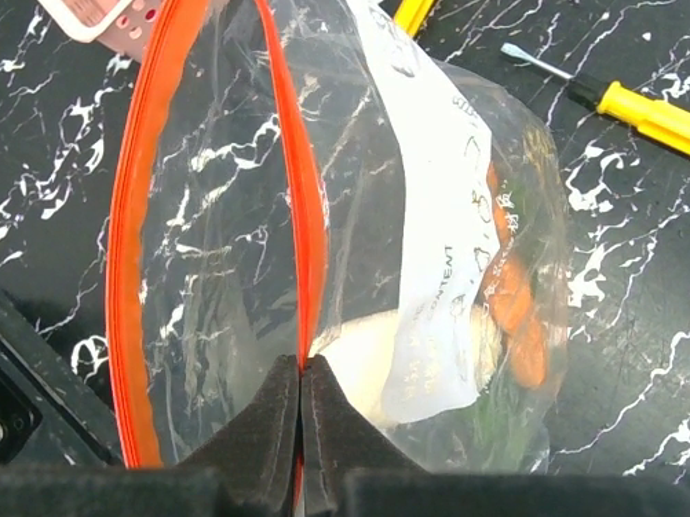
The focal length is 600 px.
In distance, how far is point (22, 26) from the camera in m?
0.474

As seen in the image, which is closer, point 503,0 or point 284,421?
point 284,421

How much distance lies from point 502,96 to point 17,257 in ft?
1.231

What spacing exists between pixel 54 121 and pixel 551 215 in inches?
14.61

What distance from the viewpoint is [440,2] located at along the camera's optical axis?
40.0 centimetres

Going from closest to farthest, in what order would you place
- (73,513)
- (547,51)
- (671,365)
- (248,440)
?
(73,513), (248,440), (671,365), (547,51)

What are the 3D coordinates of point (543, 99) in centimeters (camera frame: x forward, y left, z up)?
(37.9, -12.1, 9.7)

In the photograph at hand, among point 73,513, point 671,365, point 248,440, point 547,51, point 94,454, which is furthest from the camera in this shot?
point 94,454

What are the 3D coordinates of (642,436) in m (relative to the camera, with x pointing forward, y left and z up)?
(0.347, -0.171, -0.103)

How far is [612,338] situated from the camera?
0.357m

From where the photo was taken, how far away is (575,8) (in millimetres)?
381

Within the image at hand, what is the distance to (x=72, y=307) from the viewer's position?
1.440 ft

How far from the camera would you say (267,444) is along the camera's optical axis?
87mm

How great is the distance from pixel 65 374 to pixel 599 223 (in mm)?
385

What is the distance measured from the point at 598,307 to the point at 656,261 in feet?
0.134

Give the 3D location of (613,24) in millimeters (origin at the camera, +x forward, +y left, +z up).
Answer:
(375, -161, 140)

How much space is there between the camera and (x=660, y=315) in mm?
352

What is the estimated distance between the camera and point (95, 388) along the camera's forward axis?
1.403 ft

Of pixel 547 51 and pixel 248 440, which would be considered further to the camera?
pixel 547 51

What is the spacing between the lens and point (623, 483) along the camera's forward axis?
34 mm

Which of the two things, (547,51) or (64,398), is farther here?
(64,398)

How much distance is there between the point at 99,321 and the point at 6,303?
3.46 inches

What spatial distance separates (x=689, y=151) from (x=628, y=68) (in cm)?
6.2
